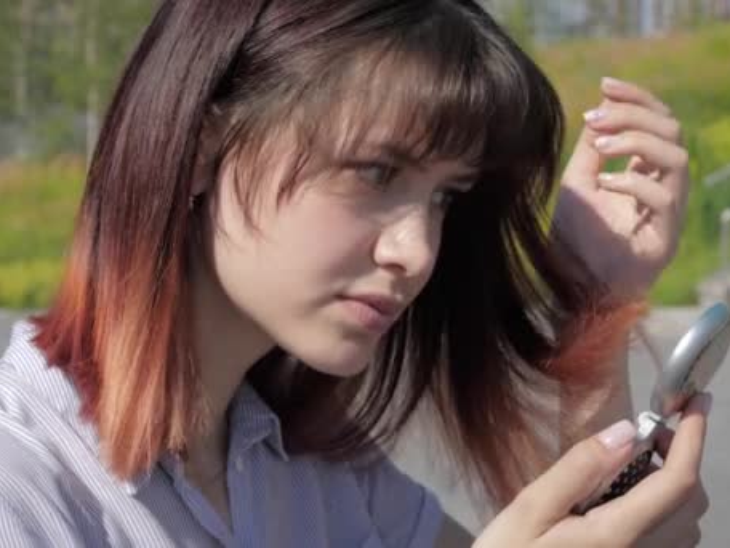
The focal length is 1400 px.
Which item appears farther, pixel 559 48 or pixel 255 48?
pixel 559 48

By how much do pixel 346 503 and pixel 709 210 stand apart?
1093cm

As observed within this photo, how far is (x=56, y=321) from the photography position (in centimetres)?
139

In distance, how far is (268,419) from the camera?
1607 mm

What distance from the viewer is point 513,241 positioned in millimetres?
1662

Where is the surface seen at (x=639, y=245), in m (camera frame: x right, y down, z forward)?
(0.33, -0.03, 1.69)

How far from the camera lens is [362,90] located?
1.33m

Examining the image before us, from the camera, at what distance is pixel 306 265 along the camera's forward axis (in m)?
1.33

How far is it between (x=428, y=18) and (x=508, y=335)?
496 mm

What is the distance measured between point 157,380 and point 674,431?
52 centimetres

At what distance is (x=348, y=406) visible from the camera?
177cm

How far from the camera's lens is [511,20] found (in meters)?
17.4

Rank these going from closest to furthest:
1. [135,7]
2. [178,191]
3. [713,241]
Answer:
[178,191] → [713,241] → [135,7]

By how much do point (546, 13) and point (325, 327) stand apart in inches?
710

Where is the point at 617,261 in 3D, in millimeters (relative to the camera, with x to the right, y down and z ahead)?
(307, -15, 1705)

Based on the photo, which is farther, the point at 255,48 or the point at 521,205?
the point at 521,205

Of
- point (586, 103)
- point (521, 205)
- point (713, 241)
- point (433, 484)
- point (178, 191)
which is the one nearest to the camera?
point (178, 191)

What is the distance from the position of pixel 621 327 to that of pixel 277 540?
1.55 ft

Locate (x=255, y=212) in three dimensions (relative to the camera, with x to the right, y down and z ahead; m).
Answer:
(-0.11, -0.06, 1.35)

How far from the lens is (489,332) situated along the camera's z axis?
1719 millimetres

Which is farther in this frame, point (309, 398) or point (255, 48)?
point (309, 398)

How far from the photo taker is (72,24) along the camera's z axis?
18575 millimetres

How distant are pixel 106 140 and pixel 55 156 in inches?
696
